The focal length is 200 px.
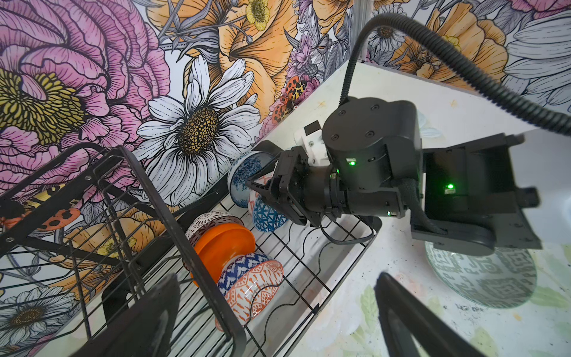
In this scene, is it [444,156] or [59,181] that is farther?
[59,181]

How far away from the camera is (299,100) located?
0.61 meters

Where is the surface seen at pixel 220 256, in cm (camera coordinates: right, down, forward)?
(-9.5, 13.1, 33.1)

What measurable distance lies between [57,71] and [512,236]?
488 millimetres

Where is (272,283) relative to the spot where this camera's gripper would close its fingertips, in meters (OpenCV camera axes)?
(-0.008, 0.114, 0.223)

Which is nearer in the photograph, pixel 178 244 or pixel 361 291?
pixel 178 244

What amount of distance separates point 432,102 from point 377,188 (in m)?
0.46

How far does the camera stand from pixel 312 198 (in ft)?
0.78

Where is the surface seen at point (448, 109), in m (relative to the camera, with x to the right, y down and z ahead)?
(0.398, -0.137, 0.467)

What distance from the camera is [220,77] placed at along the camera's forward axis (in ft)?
1.34

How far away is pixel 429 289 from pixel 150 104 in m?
0.53

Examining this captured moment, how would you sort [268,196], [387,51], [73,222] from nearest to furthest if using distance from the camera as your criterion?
1. [268,196]
2. [73,222]
3. [387,51]

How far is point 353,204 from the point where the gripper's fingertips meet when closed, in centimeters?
14.4

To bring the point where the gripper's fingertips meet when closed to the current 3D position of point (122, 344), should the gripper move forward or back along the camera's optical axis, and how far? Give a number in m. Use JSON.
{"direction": "back", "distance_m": 0.033}

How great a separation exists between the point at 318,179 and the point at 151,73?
12.24 inches

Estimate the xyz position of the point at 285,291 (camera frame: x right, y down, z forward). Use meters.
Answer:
(0.012, 0.187, 0.333)

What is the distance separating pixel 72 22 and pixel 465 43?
0.76 metres

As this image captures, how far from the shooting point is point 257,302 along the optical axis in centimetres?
30.6

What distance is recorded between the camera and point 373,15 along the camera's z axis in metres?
0.59

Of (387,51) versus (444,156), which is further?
(387,51)

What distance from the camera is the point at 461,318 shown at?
283 mm

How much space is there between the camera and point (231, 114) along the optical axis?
46.8 centimetres

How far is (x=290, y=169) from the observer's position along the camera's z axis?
23.7 centimetres

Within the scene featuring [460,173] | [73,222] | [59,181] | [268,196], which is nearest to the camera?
[460,173]

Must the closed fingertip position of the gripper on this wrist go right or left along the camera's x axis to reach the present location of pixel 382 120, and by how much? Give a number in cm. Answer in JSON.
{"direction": "right", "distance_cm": 7.8}

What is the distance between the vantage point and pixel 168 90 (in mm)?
354
